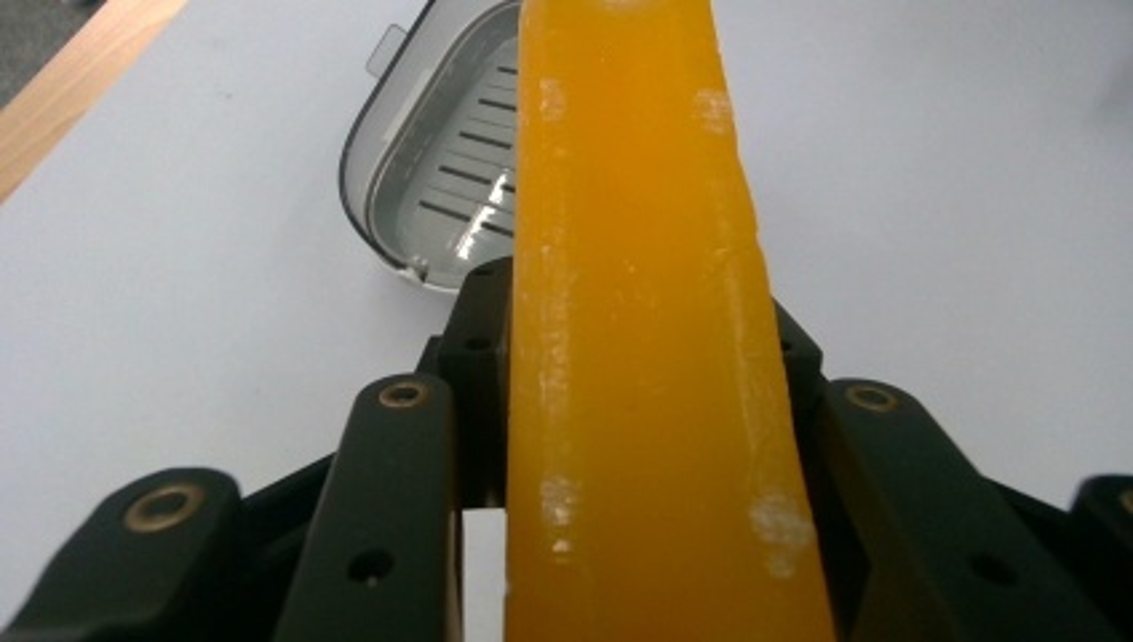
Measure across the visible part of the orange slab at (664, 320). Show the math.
Real size ≈ 3.4 cm
Endpoints: (511, 320), (776, 320)
Size in the image = 776 − 511 = 265 px
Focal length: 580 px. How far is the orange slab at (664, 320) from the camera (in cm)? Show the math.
Depth = focal length × real size / size in the image = 580 × 3.4 / 265 = 7.4 cm
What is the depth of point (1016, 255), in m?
0.235
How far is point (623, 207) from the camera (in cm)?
8.2
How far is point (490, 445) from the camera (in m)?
0.084
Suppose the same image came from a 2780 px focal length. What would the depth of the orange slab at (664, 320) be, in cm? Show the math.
Depth = focal length × real size / size in the image = 2780 × 3.4 / 265 = 35.7 cm
